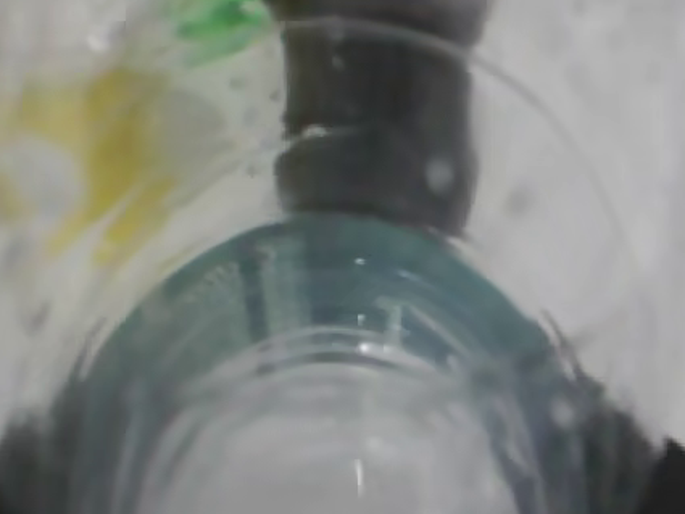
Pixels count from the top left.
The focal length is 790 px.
How far away from the viewer does the spot at <552, 485> sit?
A. 9.0 cm
B. 16.5 cm
C. 4.9 cm
D. 2.7 cm
A. 9.0 cm
How far away from the viewer does the spot at <676, 387> sit?
A. 6.5 cm
B. 18.9 cm
C. 11.1 cm
B. 18.9 cm
How far away from the viewer does the spot at <10, 487> sit?
A. 8.0 cm
B. 16.7 cm
C. 34.9 cm
A. 8.0 cm
How far away from the viewer does the spot at <676, 334> sit?
A. 20.6 cm
B. 45.1 cm
A. 20.6 cm
How far away from the viewer does the spot at <680, 389> sit?
A. 29.0 cm
B. 18.9 cm
B. 18.9 cm
